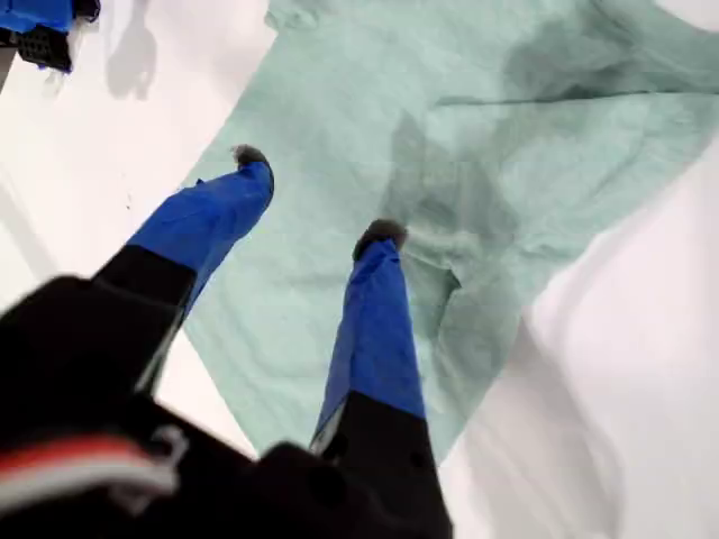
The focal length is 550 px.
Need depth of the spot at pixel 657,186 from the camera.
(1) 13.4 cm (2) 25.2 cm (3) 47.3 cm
(2)
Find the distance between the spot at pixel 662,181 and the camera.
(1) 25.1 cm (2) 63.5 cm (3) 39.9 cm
(1)
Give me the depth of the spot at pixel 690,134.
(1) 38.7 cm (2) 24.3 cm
(2)
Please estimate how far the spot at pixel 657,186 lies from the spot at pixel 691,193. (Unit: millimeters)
14 mm
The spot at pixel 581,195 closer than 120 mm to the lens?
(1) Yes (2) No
(2)
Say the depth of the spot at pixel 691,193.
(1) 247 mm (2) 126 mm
(1)
